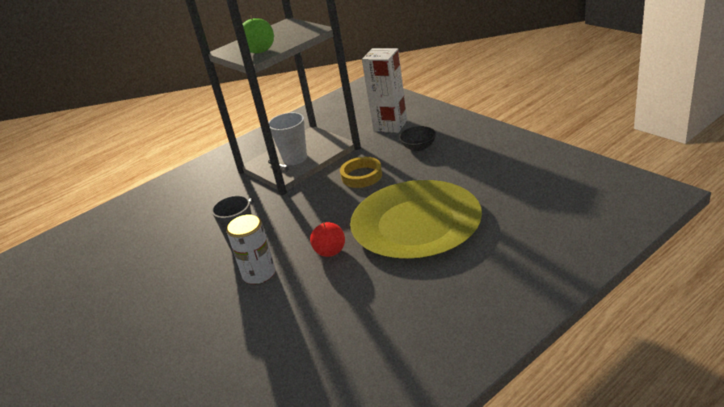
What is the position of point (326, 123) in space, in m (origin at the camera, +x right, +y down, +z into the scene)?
(-0.097, -0.217, 1.772)

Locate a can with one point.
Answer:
(251, 249)

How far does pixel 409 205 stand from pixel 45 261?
0.800 metres

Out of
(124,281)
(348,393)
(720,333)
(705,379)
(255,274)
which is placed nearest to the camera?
(348,393)

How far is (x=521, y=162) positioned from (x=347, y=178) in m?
0.389

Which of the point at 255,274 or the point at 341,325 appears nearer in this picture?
the point at 341,325

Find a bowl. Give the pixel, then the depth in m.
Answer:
[417,137], 1.610 m

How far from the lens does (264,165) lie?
159.7 cm

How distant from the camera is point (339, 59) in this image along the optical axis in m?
1.492

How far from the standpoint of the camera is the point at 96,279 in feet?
4.423

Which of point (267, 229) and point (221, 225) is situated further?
point (267, 229)

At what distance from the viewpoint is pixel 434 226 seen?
4.307ft

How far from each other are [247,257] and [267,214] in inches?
9.77

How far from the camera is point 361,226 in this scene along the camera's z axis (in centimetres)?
133.4

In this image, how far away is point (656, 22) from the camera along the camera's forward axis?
8.017ft

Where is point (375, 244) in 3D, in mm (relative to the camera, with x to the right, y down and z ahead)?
(26, 79, 1280)

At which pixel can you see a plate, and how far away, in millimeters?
(415, 219), 1343 millimeters

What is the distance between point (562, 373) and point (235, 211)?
101.1cm

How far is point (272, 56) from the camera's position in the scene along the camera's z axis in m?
1.371

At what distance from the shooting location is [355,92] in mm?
1905
